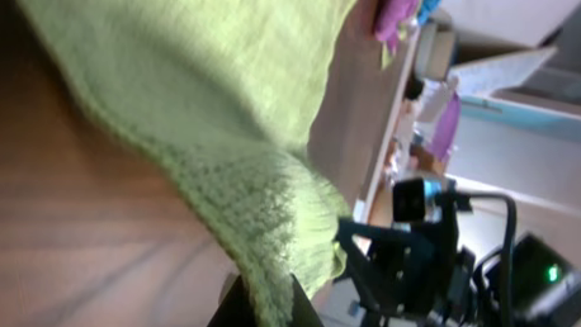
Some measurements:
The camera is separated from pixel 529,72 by 169 centimeters.
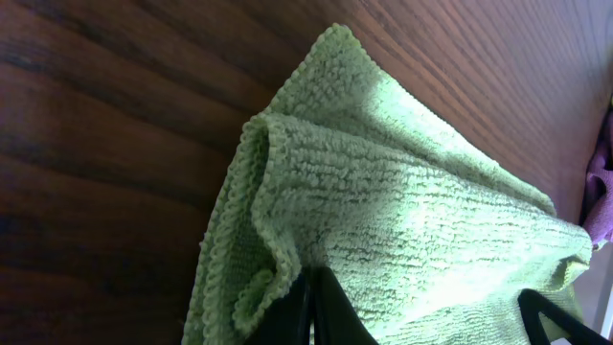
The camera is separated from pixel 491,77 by 17 centimeters.
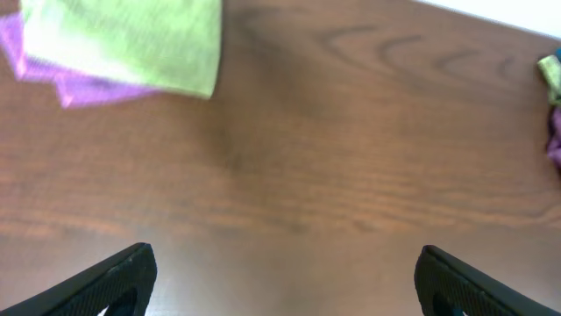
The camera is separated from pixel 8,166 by 25 centimeters.
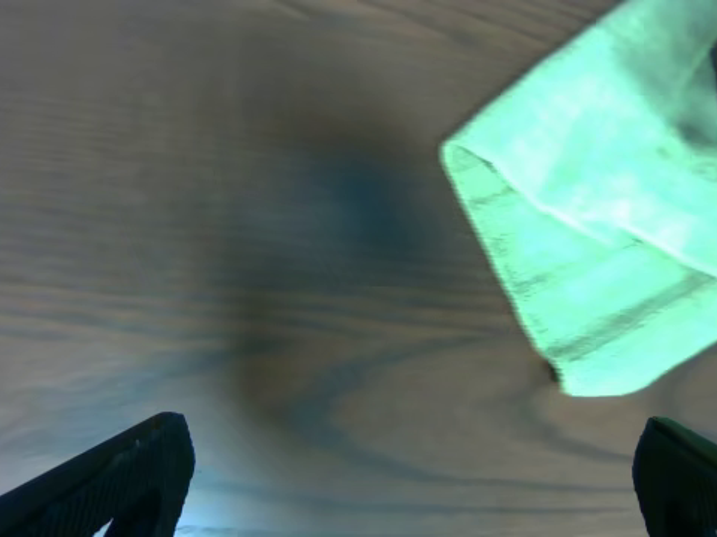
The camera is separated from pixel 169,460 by 9 centimeters.
